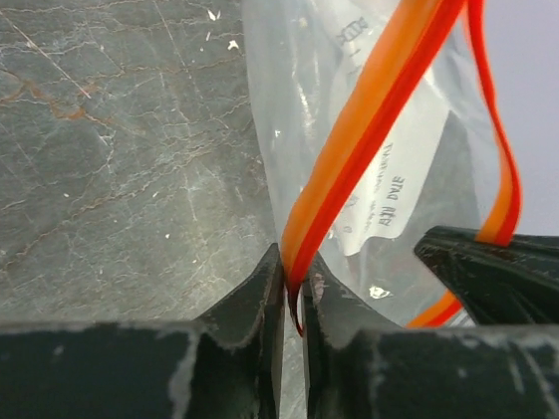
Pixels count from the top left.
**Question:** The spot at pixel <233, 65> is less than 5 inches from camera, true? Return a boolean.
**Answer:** False

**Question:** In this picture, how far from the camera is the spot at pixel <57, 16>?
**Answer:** 8.3 inches

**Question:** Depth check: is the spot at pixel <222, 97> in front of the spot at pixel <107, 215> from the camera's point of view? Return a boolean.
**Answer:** False

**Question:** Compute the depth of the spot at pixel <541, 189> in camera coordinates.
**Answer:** 24.3 inches

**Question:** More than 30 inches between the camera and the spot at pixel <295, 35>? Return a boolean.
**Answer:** False

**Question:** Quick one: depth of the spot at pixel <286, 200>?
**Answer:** 13.1 inches

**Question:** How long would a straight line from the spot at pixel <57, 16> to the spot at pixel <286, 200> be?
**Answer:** 7.9 inches

